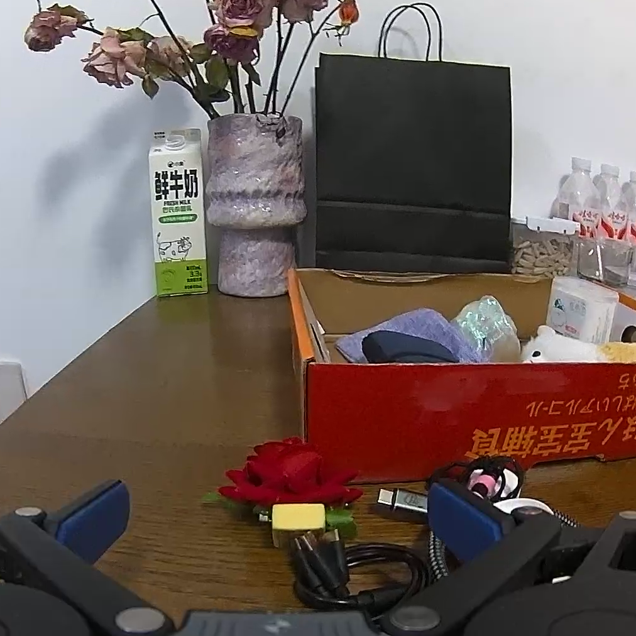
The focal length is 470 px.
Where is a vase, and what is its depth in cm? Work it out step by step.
Pixel: (256, 206)
Opposite edges: (207, 207), (304, 203)
Apparent size = sqrt((304 - 207)^2 + (207 - 203)^2) = 97 px
Actual size: about 12.7 cm
Depth = focal length * actual size / apparent size = 470 * 12.7 / 97 = 61.5 cm
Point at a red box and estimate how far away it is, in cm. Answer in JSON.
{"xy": [389, 422], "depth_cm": 22.6}
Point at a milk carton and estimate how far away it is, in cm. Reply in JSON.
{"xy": [176, 206], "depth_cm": 59.8}
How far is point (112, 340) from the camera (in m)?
0.479
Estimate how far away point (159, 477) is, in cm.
25.8
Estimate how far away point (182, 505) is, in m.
0.235
